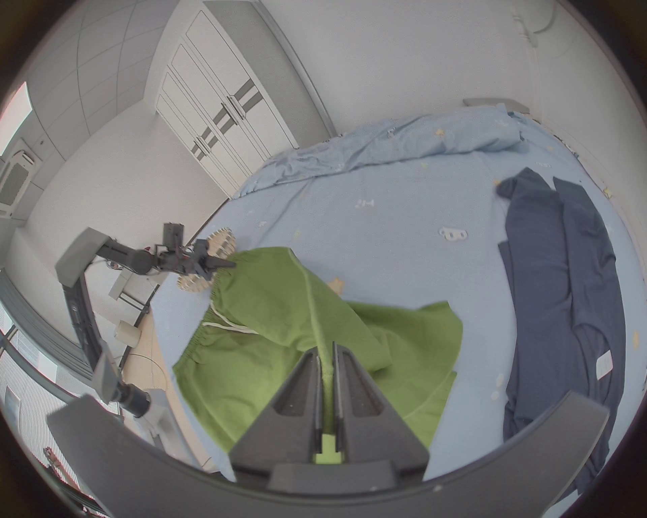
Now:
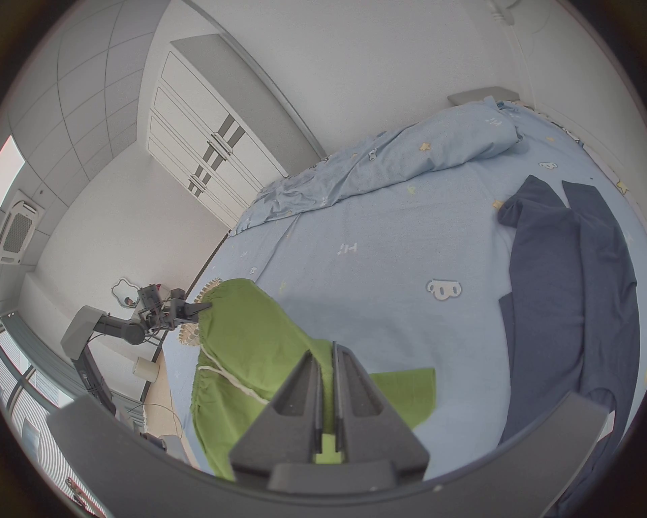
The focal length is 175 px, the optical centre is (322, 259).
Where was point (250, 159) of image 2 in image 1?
[262, 126]
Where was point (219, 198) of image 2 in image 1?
[223, 163]
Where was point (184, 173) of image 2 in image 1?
[189, 134]
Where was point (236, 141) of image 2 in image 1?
[252, 106]
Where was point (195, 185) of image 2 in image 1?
[199, 148]
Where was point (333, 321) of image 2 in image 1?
[352, 257]
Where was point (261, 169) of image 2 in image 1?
[272, 138]
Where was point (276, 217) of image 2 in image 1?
[287, 180]
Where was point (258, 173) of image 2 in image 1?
[269, 141]
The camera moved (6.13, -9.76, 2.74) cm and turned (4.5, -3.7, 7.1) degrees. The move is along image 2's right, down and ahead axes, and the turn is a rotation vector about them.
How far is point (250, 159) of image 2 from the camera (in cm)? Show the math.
Same point in image 1: (262, 126)
Lens distortion: too large to triangulate
Estimated depth ≈ 122.3 cm
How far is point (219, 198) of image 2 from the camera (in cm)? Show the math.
Same point in image 1: (223, 163)
Lens distortion: too large to triangulate
Estimated depth ≈ 177.6 cm
